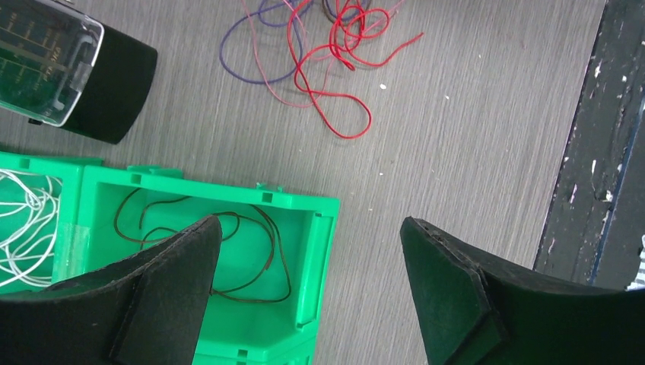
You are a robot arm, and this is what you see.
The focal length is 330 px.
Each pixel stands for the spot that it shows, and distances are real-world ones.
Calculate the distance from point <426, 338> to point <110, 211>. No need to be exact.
9 inches

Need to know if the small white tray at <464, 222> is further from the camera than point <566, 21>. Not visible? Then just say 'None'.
None

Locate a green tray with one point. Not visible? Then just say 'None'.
<323, 228>

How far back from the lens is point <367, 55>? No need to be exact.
12 inches

